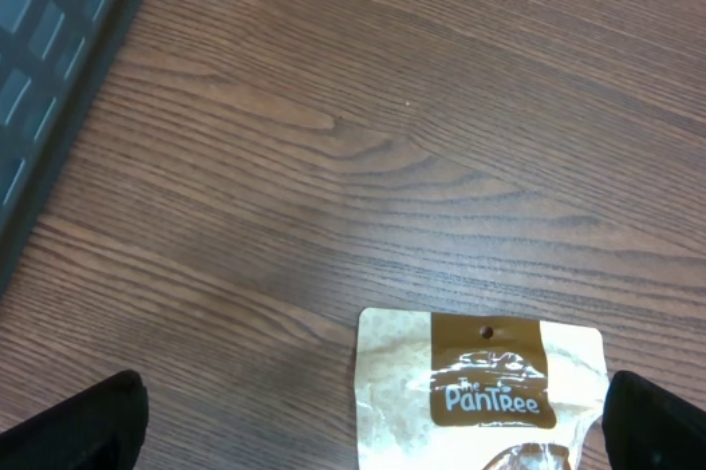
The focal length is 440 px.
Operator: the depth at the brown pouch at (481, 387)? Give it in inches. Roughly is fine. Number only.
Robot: 10
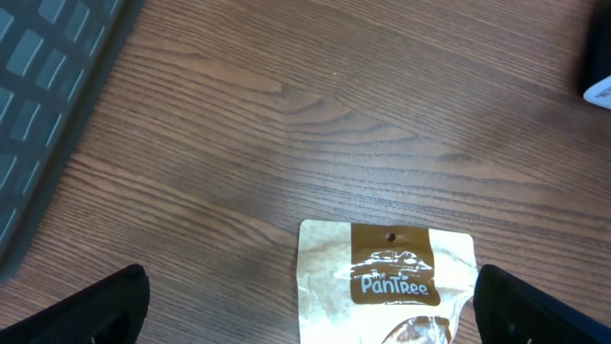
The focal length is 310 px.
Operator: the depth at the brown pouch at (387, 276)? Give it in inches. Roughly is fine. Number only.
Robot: 10
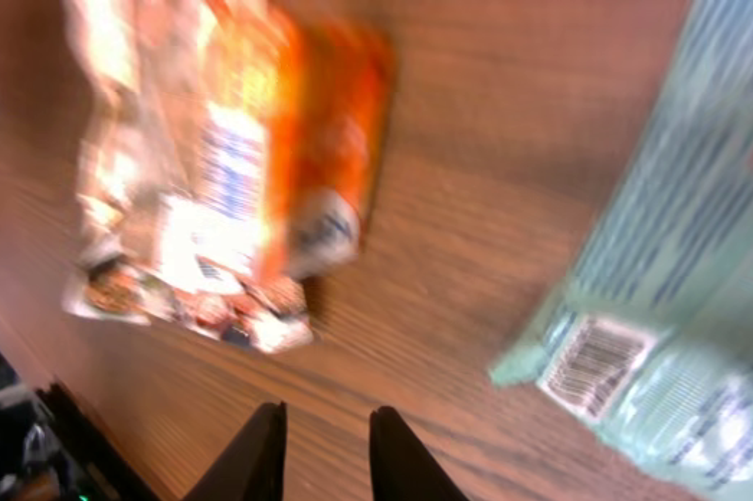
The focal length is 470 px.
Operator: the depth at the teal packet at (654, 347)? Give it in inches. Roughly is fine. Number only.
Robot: 4
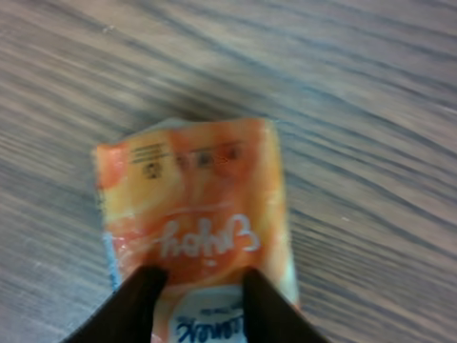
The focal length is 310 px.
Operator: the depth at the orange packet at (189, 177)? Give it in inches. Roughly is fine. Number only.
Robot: 3
